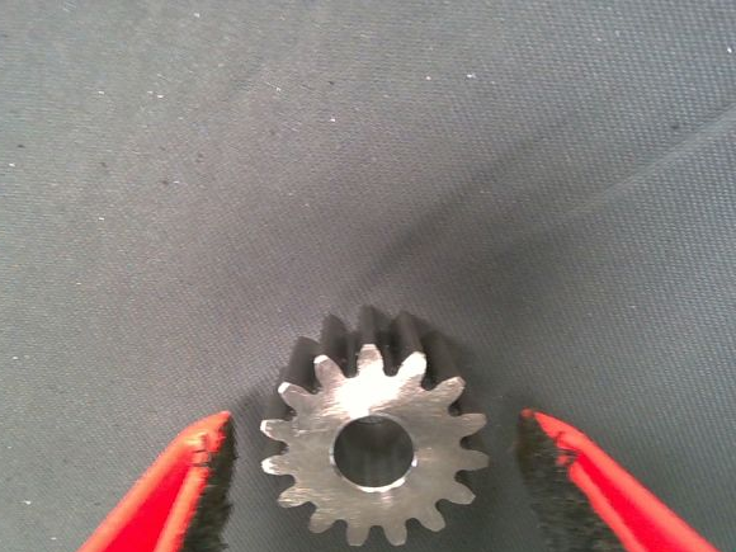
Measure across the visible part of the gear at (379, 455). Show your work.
Actual size ~ 4.0 cm
Opposite edges: (316, 344), (416, 519)
Size in the image = sqrt((416 - 316)**2 + (519 - 344)**2) = 202 px
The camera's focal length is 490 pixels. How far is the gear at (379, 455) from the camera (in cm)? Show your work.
Depth = focal length * actual size / size in the image = 490 * 4.0 / 202 = 9.7 cm
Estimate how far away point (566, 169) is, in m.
0.10
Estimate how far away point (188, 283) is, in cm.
10.7
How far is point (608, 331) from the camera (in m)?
0.10
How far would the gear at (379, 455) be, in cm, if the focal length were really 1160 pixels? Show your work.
Depth = focal length * actual size / size in the image = 1160 * 4.0 / 202 = 23.0 cm
